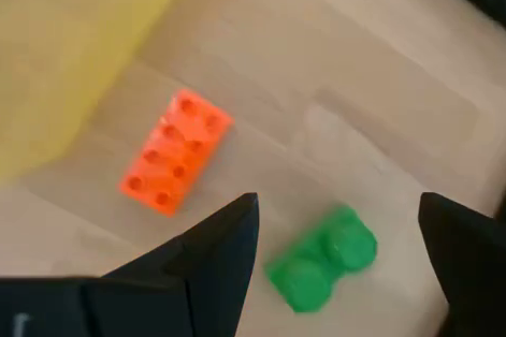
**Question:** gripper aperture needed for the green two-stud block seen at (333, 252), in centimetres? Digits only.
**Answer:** 3.1

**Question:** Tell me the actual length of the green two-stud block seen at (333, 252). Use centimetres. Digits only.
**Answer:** 5.8

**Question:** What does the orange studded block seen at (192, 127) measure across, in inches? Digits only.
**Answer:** 1.2

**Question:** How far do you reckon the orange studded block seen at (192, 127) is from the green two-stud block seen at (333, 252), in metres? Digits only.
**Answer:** 0.100

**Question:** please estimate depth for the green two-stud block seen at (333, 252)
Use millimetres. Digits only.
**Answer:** 188

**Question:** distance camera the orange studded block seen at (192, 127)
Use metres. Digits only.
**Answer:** 0.181

